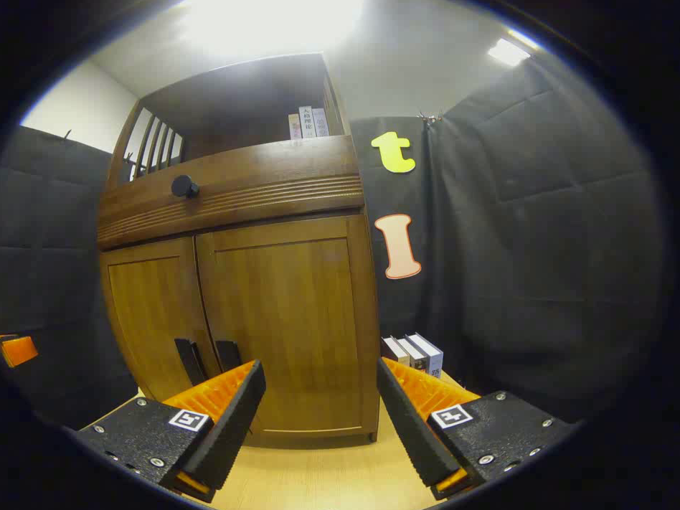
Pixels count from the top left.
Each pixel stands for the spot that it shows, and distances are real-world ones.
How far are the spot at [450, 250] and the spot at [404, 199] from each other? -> about 33.6 centimetres
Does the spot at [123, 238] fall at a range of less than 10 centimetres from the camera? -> no
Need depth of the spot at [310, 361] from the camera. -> about 33.3 centimetres
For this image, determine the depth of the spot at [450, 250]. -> about 87.8 centimetres
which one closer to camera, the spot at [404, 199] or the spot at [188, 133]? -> the spot at [188, 133]
